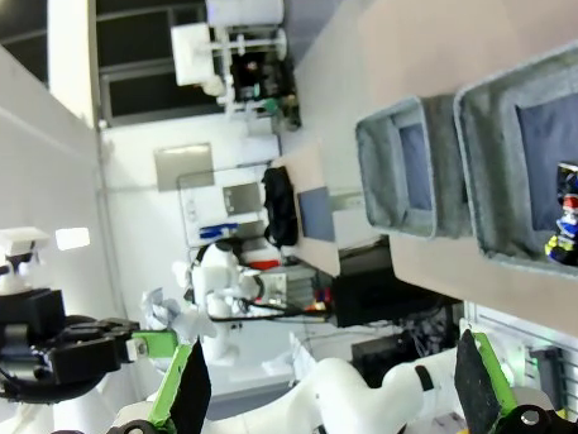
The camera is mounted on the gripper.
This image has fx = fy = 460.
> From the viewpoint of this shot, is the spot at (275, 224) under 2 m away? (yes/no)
no
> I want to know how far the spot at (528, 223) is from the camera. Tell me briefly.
Looks like 0.55 m.
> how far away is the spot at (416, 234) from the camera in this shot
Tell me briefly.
Roughly 0.73 m.
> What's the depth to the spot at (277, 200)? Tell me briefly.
The spot at (277, 200) sits about 2.53 m away.
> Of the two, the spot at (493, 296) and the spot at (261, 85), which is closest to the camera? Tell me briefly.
The spot at (493, 296) is closer to the camera.
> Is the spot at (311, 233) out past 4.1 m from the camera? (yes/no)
no
